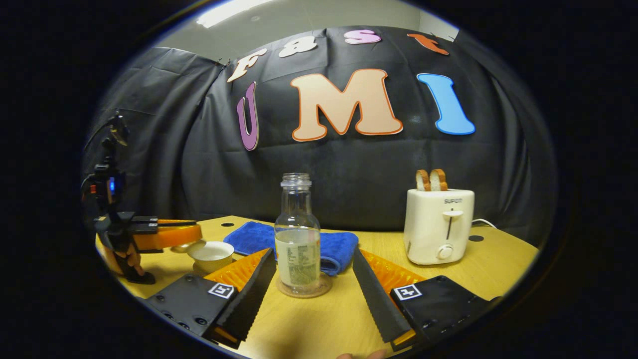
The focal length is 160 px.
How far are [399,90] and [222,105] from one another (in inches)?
35.31

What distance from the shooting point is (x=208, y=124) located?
70.9cm

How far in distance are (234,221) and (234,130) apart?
486 mm

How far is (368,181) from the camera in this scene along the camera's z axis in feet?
1.596

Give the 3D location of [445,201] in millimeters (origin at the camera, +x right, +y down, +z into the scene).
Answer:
(231, 37, 223)

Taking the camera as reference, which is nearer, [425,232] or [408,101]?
[425,232]

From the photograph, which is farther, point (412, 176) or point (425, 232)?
point (412, 176)

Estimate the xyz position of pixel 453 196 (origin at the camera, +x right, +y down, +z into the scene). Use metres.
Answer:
(0.248, 0.027, 0.216)

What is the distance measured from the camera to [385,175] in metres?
0.466

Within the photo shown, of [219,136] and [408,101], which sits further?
[219,136]

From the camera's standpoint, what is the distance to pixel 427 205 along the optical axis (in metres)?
0.249

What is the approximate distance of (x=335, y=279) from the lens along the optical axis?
0.261 metres

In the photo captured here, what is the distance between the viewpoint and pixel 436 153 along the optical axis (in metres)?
0.397

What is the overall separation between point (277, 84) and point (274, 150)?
35.6 cm

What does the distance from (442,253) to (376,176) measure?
323 millimetres

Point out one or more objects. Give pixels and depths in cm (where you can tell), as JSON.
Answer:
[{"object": "lid", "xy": [193, 246]}, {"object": "round coaster", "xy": [305, 290], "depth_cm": 21.3}, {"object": "clear water bottle", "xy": [298, 239]}, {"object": "pale teacup", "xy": [212, 255]}, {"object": "white toaster", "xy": [438, 225], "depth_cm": 22.8}]

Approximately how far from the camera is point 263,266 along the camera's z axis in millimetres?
109

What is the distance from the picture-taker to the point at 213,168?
66.6cm
